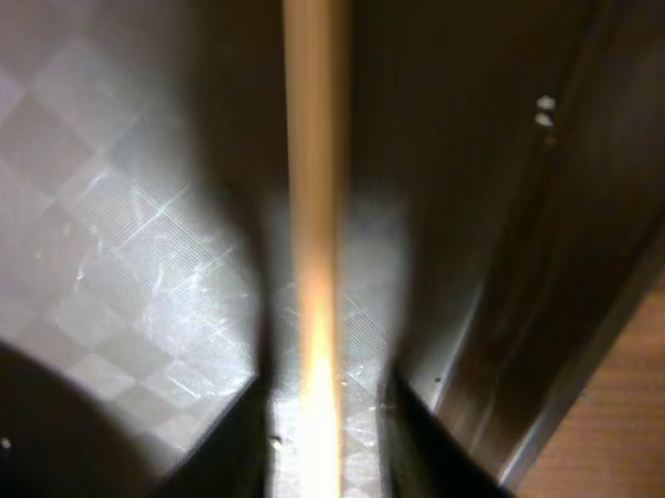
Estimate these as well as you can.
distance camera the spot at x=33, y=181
7.0 cm
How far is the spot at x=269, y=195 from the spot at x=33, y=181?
3.8 cm
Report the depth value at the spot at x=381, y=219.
7.2 cm
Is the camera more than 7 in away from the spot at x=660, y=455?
No
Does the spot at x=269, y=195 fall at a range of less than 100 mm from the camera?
Yes
